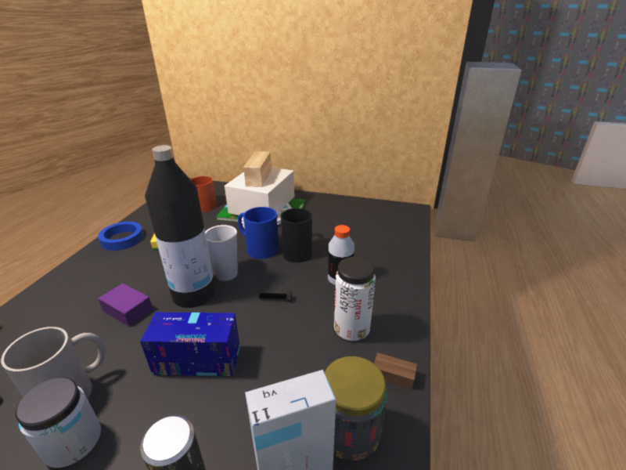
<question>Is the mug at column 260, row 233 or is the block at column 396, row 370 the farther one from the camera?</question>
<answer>mug</answer>
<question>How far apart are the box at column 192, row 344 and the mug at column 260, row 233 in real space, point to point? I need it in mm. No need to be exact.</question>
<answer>331</answer>
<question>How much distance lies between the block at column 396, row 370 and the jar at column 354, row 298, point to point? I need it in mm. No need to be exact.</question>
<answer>129</answer>
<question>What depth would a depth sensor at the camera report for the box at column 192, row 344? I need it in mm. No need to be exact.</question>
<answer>571</answer>
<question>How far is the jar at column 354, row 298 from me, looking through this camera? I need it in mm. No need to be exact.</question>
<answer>612</answer>
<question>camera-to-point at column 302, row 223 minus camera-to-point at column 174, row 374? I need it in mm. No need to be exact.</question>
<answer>210</answer>
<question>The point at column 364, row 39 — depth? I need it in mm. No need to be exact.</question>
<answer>935</answer>
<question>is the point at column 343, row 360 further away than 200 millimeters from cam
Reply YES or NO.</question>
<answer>YES</answer>
